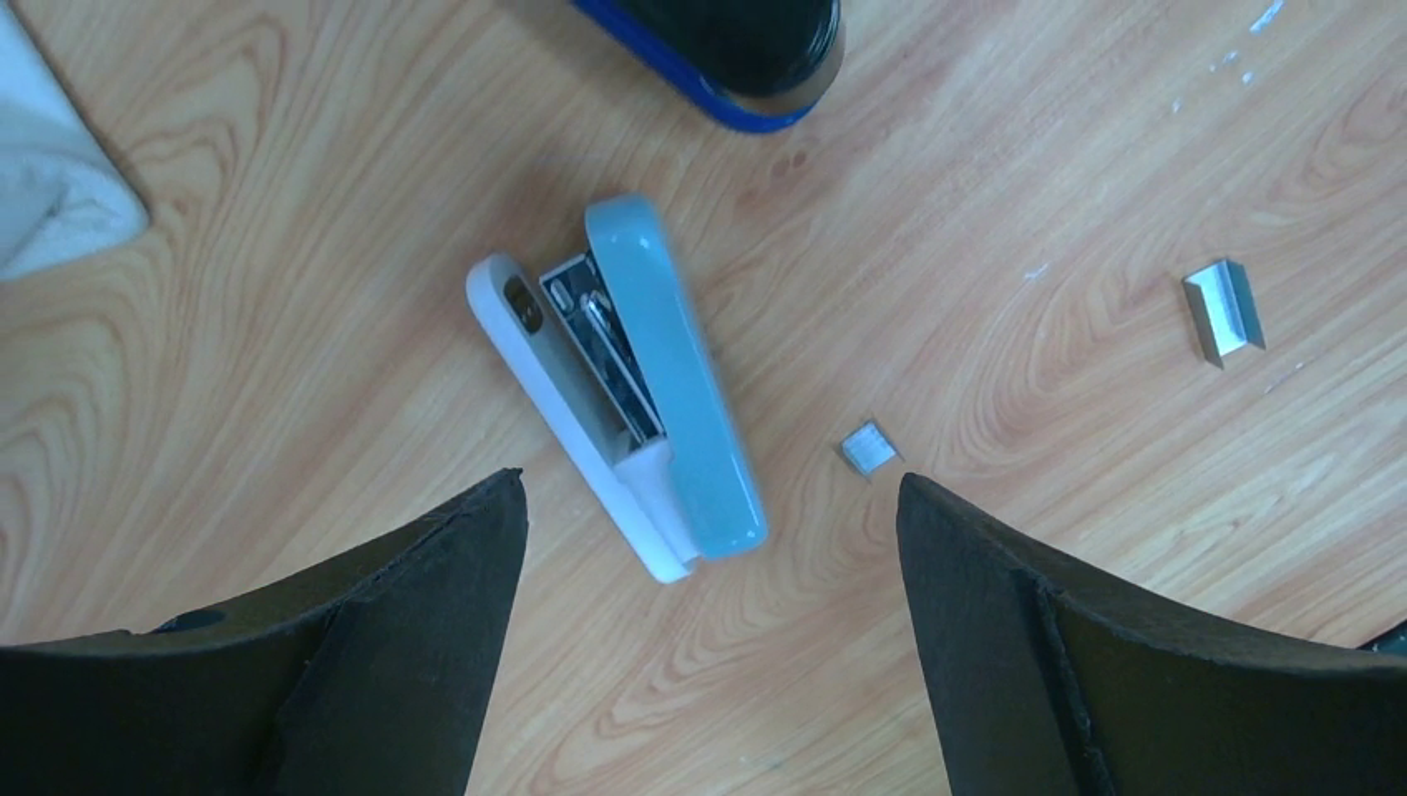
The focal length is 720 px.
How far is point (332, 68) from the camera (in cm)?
17.9
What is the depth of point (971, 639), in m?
0.106
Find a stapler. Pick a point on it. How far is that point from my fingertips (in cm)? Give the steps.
Where the fingertips would meet: pixel (709, 489), depth ~ 14.9 cm
Stapler: pixel (593, 330), depth ~ 18.3 cm
Ahead = object depth - fingertip depth = 18.3 - 14.9 = 3.4 cm
Right of the fingertips ~ -3.0 cm
Down from the fingertips ~ -3.6 cm
Distance = sqrt(ahead**2 + right**2 + down**2) = sqrt(3.4**2 + (-3.0)**2 + (-3.6)**2) = 5.8 cm
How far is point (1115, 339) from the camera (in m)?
0.210
